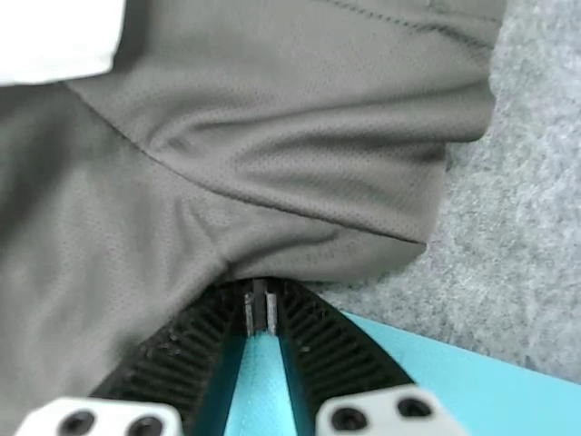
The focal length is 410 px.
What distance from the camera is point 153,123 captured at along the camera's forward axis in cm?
13.0

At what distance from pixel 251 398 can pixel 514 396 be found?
9.3 cm

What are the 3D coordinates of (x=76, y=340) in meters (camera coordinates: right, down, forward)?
(-0.066, 0.041, 0.134)

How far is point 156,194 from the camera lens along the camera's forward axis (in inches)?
5.29

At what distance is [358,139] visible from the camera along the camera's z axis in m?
0.129

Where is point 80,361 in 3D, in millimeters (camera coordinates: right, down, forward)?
(-64, 48, 133)

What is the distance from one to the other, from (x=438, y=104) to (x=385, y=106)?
0.057 feet

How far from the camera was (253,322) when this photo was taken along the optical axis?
0.138 metres

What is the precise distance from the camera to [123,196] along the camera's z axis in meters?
0.134

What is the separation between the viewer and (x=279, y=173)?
130mm

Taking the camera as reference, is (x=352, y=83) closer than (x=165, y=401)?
No

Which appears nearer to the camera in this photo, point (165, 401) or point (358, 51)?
point (165, 401)

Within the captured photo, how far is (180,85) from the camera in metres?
0.127

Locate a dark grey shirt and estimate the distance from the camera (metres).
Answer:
[273,136], 0.127 metres

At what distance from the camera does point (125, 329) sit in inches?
5.22

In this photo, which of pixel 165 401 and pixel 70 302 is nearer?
pixel 165 401

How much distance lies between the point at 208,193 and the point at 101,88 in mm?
46

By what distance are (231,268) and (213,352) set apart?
0.107 ft
